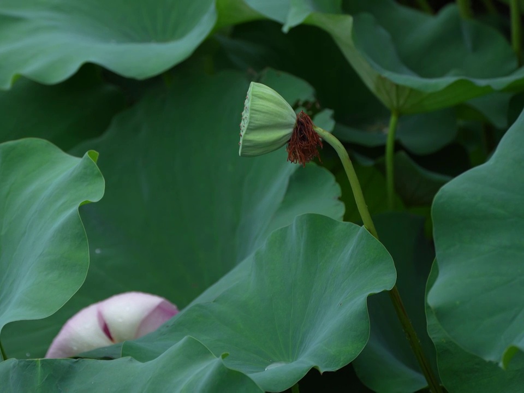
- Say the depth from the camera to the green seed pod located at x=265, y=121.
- about 0.957m
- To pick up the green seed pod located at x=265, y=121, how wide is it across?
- about 0.066m
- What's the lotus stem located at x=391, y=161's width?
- about 0.012m
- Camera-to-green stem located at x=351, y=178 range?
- about 0.980m
